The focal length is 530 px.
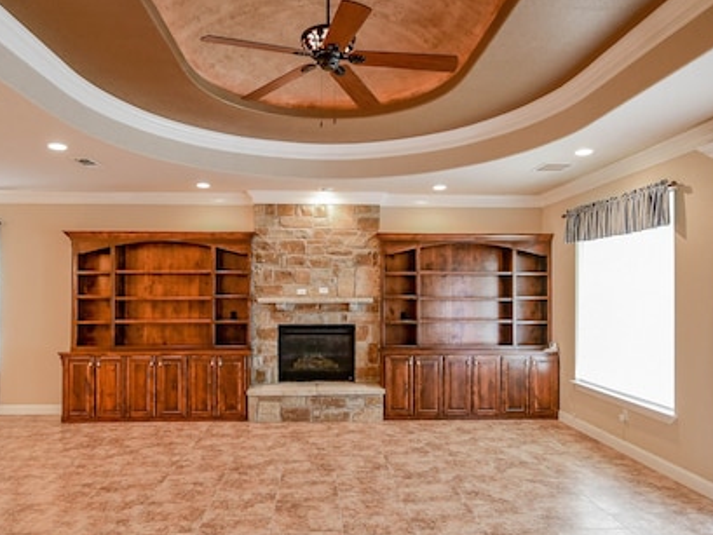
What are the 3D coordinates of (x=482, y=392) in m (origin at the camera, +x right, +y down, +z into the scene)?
(1.59, 1.61, 6.80)

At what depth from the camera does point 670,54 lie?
3195 millimetres

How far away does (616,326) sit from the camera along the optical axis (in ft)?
18.4

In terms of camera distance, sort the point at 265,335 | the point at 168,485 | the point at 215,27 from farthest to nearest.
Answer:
the point at 265,335
the point at 168,485
the point at 215,27

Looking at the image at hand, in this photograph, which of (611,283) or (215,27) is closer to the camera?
(215,27)

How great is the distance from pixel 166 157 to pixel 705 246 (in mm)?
4855

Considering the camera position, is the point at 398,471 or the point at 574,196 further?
the point at 574,196

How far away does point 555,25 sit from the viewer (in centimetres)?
332

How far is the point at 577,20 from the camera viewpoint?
326 cm

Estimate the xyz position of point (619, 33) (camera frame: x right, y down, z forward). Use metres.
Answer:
(1.65, -1.47, 3.44)

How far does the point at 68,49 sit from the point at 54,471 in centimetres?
355

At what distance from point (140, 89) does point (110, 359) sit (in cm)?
360

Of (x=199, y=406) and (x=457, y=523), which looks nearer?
(x=457, y=523)

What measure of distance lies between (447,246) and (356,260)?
51.0 inches

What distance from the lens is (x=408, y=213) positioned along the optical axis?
24.0ft

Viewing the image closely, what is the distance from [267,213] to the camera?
695cm

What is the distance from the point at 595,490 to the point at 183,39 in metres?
4.66

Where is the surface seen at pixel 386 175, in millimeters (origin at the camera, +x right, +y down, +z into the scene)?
(330, -1051, 6099)

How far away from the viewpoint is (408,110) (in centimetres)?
496

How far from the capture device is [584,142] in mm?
4624

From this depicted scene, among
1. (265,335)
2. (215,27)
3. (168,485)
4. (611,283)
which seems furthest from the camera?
(265,335)

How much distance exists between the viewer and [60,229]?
274 inches

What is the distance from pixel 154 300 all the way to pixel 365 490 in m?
4.06
